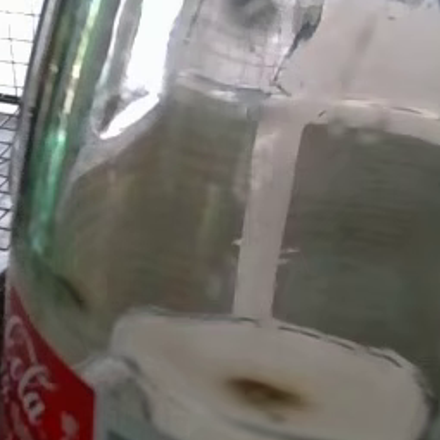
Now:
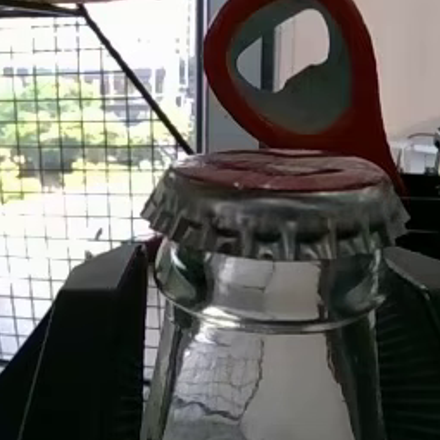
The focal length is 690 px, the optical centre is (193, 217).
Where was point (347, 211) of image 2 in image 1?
moved
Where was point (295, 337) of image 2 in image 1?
out of view
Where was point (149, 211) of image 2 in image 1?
moved
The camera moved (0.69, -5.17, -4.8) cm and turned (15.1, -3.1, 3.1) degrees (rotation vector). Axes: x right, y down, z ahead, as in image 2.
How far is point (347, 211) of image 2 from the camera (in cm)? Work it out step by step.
In image 1: it moved, so can't triangulate
Depth ≈ 7.6 cm
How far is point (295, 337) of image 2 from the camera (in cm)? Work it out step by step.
In image 1: out of view, so can't triangulate
Depth ≈ 7.9 cm
